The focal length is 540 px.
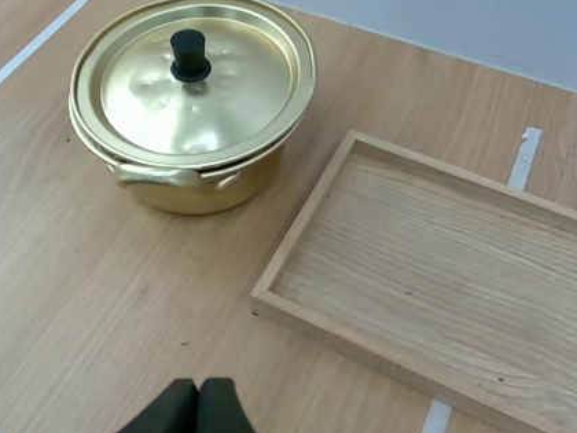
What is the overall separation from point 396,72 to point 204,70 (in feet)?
0.649

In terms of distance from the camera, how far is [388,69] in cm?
49.2

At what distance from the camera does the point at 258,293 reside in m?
0.335

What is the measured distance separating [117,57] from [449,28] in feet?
0.939

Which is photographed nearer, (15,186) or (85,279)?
(85,279)

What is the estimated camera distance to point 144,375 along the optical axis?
326 millimetres

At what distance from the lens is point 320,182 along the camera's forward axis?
1.270 feet

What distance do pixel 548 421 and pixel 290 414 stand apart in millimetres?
145

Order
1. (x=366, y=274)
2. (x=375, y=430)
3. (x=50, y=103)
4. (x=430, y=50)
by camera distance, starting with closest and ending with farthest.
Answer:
1. (x=375, y=430)
2. (x=366, y=274)
3. (x=50, y=103)
4. (x=430, y=50)

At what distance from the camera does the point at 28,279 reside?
1.192ft

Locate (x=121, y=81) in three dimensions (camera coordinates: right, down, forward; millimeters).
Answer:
(-116, -93, 374)

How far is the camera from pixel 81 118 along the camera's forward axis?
1.150 feet

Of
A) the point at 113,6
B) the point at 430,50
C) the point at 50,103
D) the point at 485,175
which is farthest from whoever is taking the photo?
the point at 113,6

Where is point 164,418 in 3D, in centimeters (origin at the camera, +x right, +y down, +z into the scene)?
(-2.2, 3.5, 9.0)

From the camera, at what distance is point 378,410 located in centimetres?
31.7

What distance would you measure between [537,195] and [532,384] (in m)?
0.154

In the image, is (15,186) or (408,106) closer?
(15,186)

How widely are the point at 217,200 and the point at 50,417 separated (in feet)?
0.578

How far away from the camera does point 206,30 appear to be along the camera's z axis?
0.404m

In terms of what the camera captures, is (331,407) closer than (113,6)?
Yes

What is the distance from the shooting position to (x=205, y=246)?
382 mm

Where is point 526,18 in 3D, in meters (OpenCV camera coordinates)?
(0.193, -0.160, 0.453)

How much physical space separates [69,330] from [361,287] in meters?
0.196
